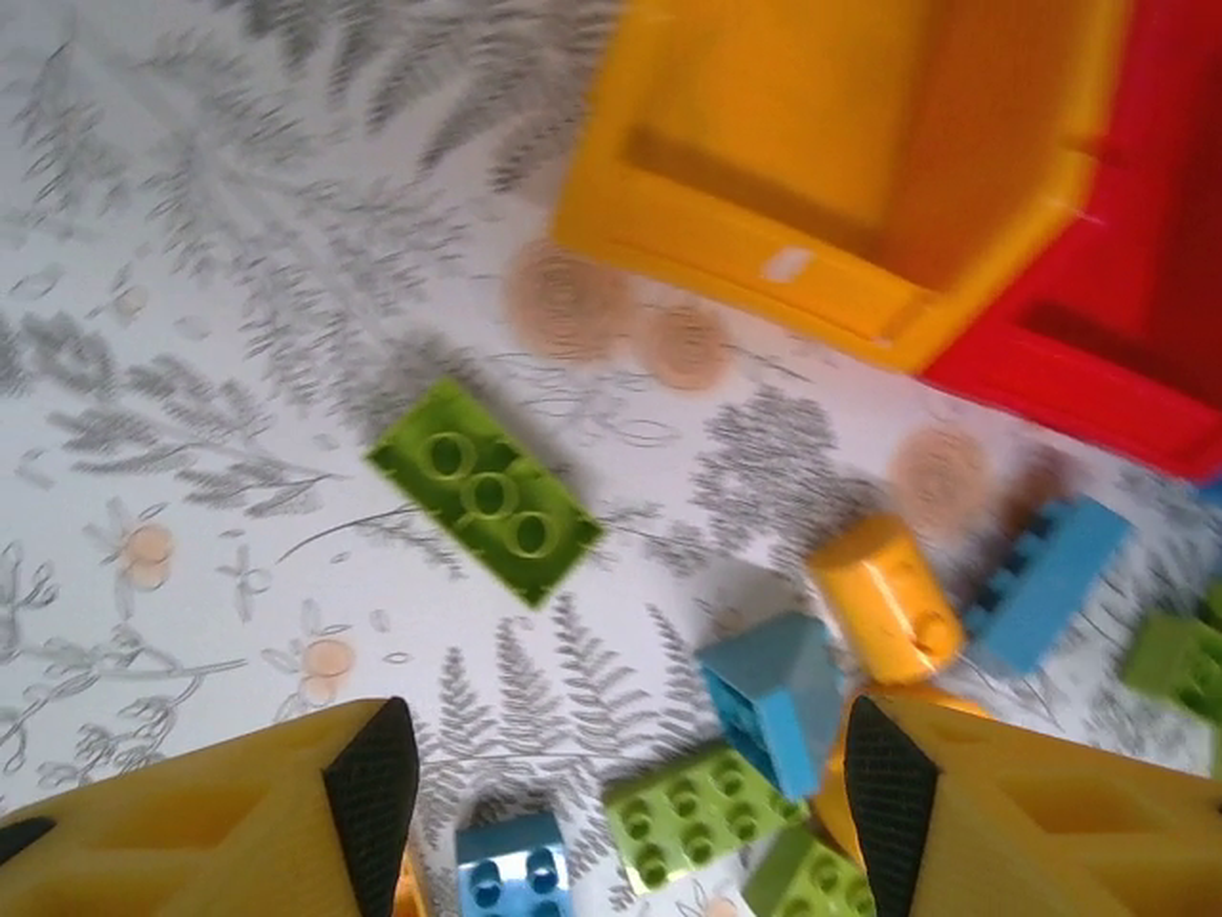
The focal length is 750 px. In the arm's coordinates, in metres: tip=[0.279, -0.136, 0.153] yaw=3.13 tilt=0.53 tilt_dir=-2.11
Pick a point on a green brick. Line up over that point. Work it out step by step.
Green brick: at (482, 490)
Spot straight below the gripper: (509, 585)
Gap right in the image ≈ -0.007 m
Gap up in the image ≈ 0.026 m
Image right, in the arm's axes = (cos(yaw), sin(yaw)) = (cos(3.13), sin(3.13)) = (-1.000, 0.012)
Image up, in the arm's axes = (-sin(yaw), cos(yaw)) = (-0.012, -1.000)
Move = gap right × image right + gap up × image up = -0.007 × (-1.000, 0.012) + 0.026 × (-0.012, -1.000) = (0.007, -0.026) m
Target = tip + move = (0.279, -0.136) + (0.007, -0.026) = (0.286, -0.162) m
Distance to move = √(0.007² + (-0.026)²) = 0.027 m
Lined up already (within 0.02 m)? 0.027 ≥ 0.02, so no
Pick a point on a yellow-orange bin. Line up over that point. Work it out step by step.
Yellow-orange bin: at (841, 153)
Spot straight below the gripper: (509, 585)
Gap right in the image ≈ 0.116 m
Gap up in the image ≈ 0.137 m
Image right, in the arm's axes = (cos(yaw), sin(yaw)) = (cos(3.13), sin(3.13)) = (-1.000, 0.012)
Image up, in the arm's axes = (-sin(yaw), cos(yaw)) = (-0.012, -1.000)
Move = gap right × image right + gap up × image up = 0.116 × (-1.000, 0.012) + 0.137 × (-0.012, -1.000) = (-0.118, -0.136) m
Target = tip + move = (0.279, -0.136) + (-0.118, -0.136) = (0.161, -0.272) m
Distance to move = √((-0.118)² + (-0.136)²) = 0.180 m
Lined up already (within 0.02 m)? 0.180 ≥ 0.02, so no
